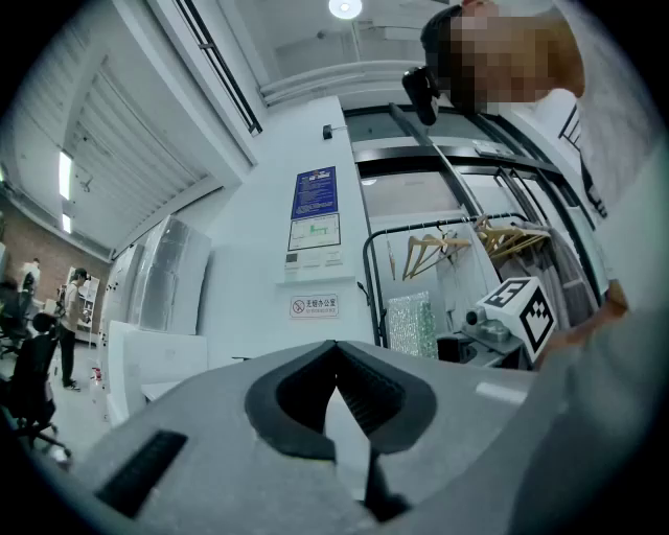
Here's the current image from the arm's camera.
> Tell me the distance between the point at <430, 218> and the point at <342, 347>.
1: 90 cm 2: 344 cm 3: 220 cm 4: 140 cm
4
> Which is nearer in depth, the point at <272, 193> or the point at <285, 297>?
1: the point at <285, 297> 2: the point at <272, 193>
1
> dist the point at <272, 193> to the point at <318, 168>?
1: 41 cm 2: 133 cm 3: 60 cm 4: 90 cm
1
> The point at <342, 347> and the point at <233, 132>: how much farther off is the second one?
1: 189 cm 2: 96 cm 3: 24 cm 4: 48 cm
2
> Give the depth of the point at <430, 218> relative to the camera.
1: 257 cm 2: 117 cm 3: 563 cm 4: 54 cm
2
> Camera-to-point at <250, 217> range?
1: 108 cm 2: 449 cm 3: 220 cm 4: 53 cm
1
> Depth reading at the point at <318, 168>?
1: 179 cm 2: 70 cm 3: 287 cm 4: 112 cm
4
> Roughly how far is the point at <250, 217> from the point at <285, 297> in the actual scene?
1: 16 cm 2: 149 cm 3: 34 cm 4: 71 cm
4
